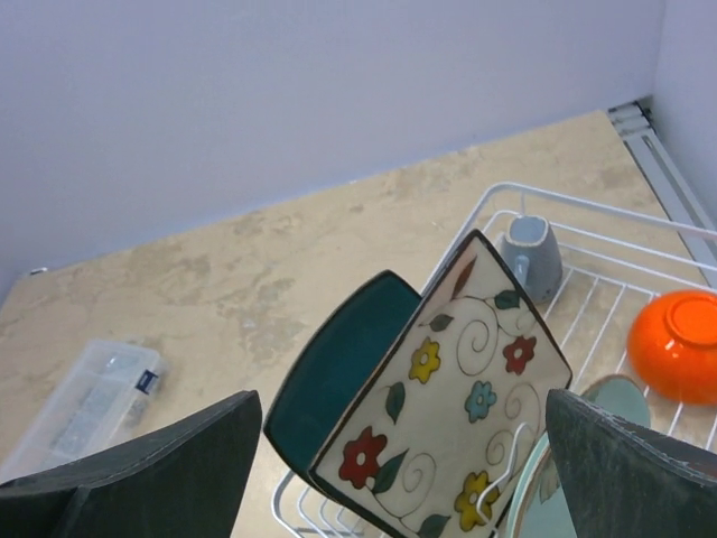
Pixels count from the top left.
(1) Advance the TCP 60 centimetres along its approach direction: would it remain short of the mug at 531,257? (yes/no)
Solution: no
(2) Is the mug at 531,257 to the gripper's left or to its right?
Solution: right
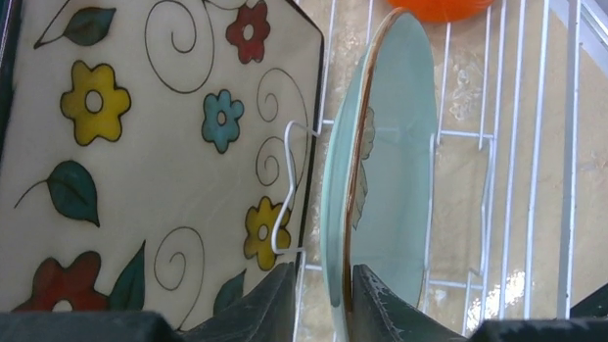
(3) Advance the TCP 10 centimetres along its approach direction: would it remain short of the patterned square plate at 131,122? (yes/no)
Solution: no
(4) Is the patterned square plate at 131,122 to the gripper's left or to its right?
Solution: left
